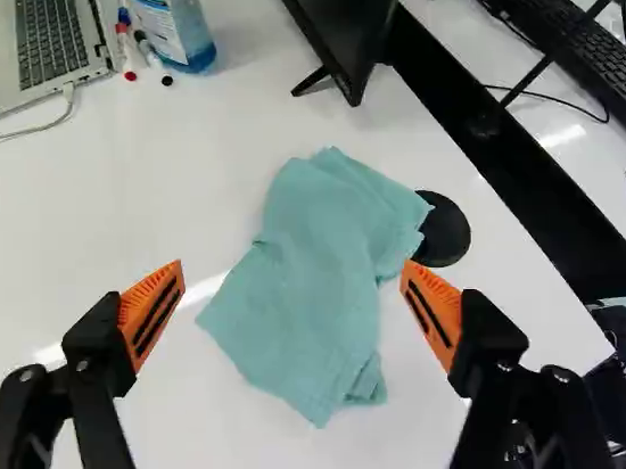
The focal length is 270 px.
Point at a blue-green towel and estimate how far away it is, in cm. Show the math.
Pixel: (311, 274)
Edges: (271, 394), (389, 180)
Size in pixels = sqrt((389 - 271)^2 + (394 - 180)^2) = 244 px
Actual size: about 25.0 cm
Depth = focal length * actual size / size in pixels = 270 * 25.0 / 244 = 27.7 cm
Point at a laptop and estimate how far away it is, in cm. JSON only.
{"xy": [43, 31], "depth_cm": 43.1}
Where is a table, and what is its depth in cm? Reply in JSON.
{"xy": [106, 196], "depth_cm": 33.2}
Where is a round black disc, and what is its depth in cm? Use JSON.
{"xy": [443, 230], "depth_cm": 30.3}
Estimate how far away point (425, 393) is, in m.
0.25
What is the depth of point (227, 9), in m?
0.46
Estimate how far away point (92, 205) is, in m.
0.33
